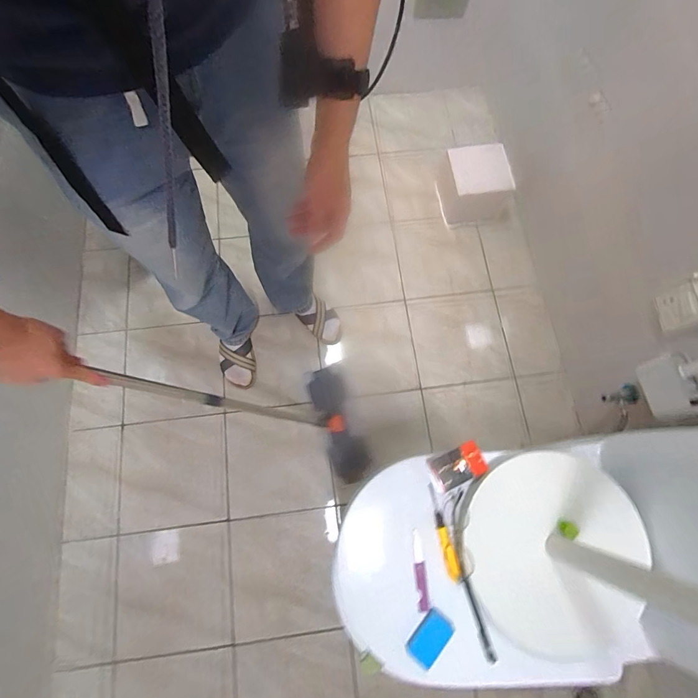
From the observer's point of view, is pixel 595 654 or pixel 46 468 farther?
pixel 46 468

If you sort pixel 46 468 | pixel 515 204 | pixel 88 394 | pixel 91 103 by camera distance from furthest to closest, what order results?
pixel 515 204 → pixel 88 394 → pixel 46 468 → pixel 91 103

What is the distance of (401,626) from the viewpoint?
570mm

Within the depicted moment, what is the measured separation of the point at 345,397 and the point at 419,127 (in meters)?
1.050

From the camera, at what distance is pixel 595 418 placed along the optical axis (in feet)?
3.477

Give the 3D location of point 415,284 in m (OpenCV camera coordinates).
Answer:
(0.219, -0.213, 1.201)

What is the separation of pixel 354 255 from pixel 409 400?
52.0cm

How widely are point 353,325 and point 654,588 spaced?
0.904m

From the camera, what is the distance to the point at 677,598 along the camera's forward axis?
15.61 inches

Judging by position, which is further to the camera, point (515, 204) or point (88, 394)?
point (515, 204)

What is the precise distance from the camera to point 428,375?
113.2cm

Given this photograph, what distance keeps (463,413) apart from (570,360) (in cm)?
39.2

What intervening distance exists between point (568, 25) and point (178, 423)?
153.3 centimetres

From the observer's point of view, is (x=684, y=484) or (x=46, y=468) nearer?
(x=684, y=484)

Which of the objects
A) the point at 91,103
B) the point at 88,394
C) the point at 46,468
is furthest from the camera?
the point at 88,394

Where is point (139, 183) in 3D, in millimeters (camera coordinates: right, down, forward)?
(-293, -231, 507)

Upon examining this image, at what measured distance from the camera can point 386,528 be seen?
0.619 metres

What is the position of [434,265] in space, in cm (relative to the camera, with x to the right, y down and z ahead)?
(28.9, -28.0, 122.3)

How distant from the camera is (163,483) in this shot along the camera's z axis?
105.1 centimetres

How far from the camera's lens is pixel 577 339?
1135 mm

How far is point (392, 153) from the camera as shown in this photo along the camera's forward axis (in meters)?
1.336

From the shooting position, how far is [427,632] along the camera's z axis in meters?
0.559

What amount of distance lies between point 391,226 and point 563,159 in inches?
21.12
